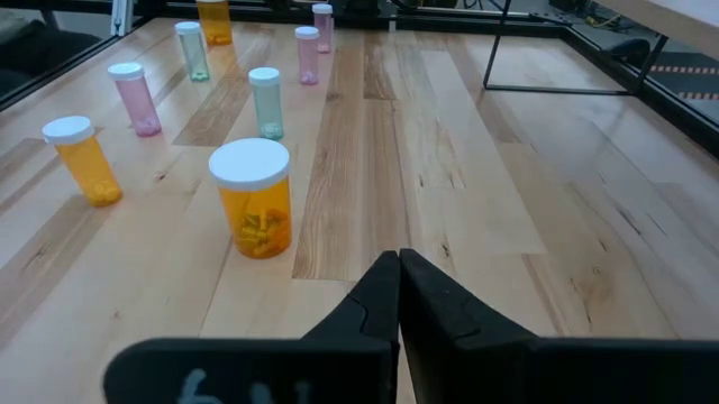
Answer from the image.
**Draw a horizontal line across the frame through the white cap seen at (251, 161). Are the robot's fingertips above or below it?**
Below

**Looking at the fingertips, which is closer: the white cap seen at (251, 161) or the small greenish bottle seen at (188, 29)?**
The white cap

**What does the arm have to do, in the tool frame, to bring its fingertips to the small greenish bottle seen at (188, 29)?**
20.8 cm to the left, 9.6 cm up and 34.6 cm forward

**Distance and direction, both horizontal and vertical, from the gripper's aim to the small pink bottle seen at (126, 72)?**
21.2 cm to the left and 5.2 cm up

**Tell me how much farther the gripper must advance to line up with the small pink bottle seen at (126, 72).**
22.6 cm

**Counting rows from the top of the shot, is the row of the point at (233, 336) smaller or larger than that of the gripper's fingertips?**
Larger

